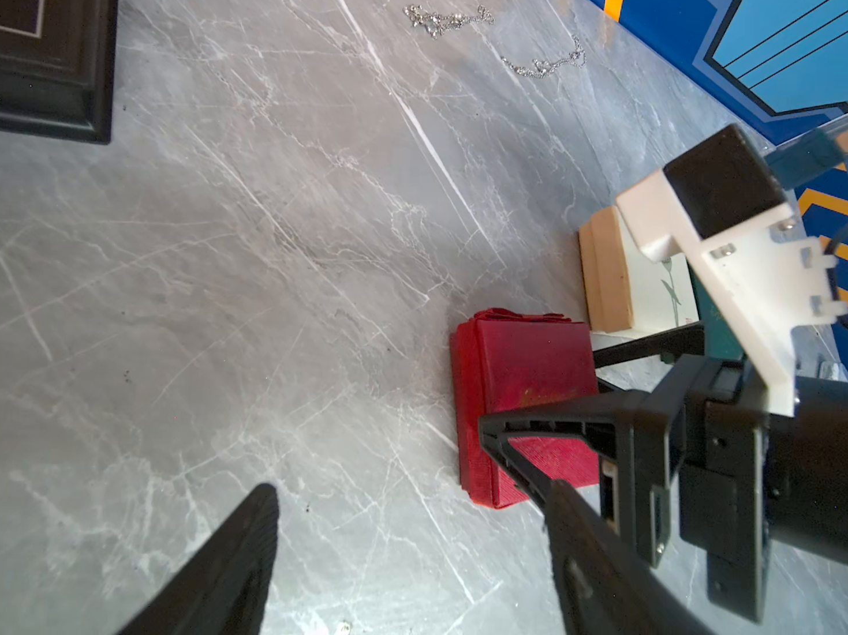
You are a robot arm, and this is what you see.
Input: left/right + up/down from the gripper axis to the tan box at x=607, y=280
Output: Shift 14.1 cm to the right and 3.9 cm down.
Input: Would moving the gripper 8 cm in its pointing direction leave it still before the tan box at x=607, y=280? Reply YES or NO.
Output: YES
